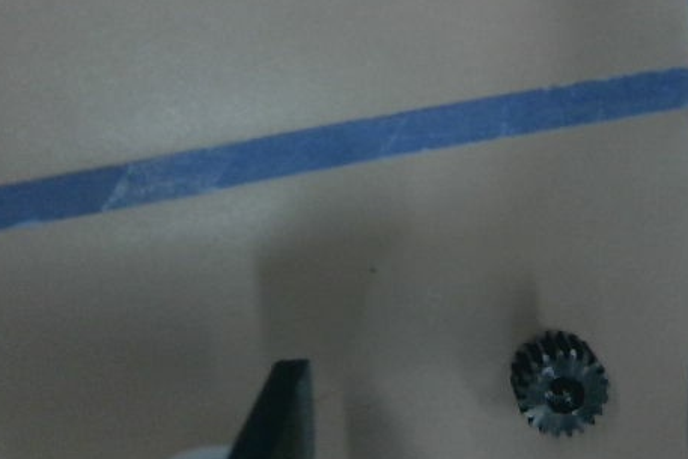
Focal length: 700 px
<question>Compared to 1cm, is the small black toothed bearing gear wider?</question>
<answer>yes</answer>
